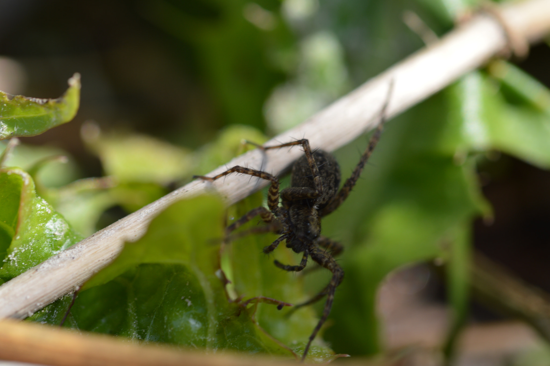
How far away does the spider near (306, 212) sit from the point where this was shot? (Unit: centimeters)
About 4.0 centimeters from the camera.
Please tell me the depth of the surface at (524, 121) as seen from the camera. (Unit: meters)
Estimated at 0.042 meters.
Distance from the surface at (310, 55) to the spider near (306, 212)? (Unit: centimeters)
~1.7 centimeters
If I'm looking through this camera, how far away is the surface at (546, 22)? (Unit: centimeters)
I'd estimate 4.3 centimeters.
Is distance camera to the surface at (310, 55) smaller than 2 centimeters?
nope
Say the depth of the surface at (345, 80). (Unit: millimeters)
Its depth is about 50 millimeters.
